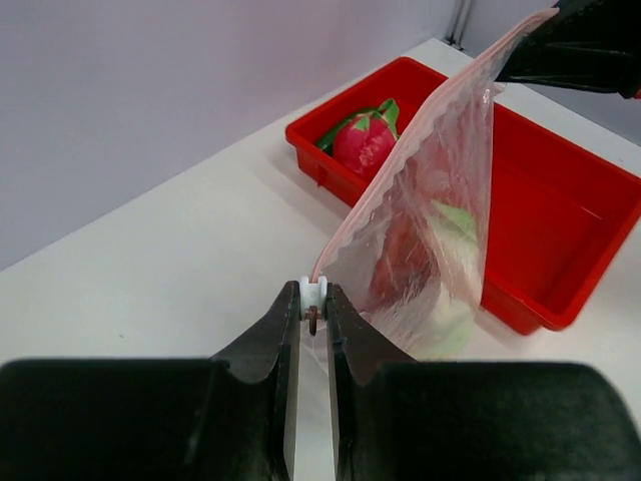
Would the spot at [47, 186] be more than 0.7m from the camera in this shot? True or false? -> false
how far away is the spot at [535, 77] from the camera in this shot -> It's about 0.261m away.
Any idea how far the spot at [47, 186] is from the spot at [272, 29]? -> Close to 0.367m.
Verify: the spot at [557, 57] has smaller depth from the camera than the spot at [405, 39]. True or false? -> true
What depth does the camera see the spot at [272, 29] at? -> Around 0.557m.
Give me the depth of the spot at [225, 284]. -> The depth is 0.504m.
